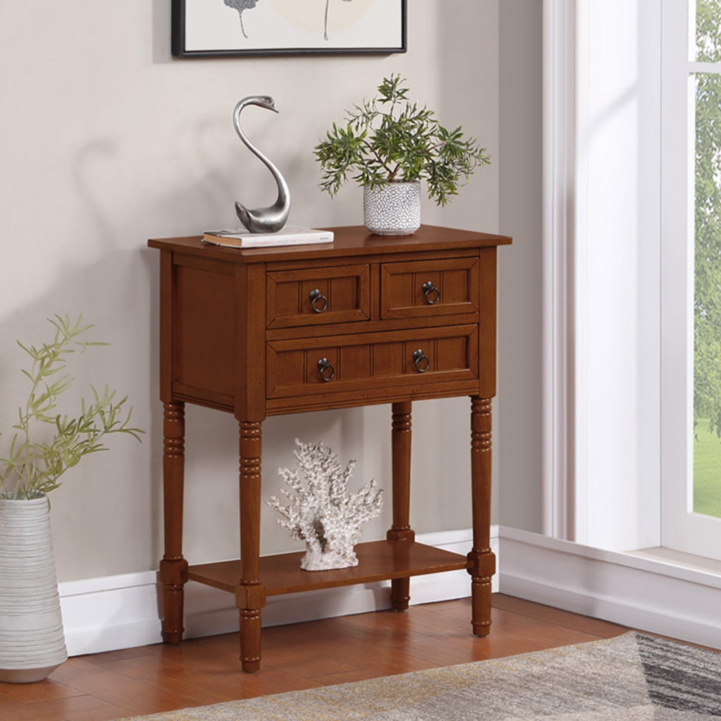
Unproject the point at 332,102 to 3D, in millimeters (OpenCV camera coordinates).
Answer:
(-71, -643, 6360)

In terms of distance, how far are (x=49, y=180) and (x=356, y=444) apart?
125cm

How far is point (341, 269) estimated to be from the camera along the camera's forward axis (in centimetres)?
556

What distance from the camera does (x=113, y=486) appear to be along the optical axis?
5948mm

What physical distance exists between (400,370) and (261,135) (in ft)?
2.57

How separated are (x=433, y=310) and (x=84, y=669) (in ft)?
3.69

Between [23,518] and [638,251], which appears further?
[638,251]

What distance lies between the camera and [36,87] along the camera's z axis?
5.64 meters

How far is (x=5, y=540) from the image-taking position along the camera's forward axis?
5409 mm

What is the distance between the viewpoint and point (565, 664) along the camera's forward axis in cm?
571

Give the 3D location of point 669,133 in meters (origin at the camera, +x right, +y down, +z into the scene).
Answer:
(0.78, -0.57, 6.40)

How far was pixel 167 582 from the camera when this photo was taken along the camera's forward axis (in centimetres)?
595

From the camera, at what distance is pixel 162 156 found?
19.5 feet

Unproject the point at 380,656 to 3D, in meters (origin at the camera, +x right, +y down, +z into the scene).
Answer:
(0.05, 0.68, 5.87)

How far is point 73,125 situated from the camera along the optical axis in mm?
5727

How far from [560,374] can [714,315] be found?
451 millimetres

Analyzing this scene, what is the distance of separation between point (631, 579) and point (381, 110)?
53.4 inches

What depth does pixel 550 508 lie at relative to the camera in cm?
663

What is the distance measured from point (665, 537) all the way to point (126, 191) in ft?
5.67

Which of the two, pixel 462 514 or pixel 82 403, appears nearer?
pixel 82 403

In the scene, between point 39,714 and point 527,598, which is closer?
point 39,714
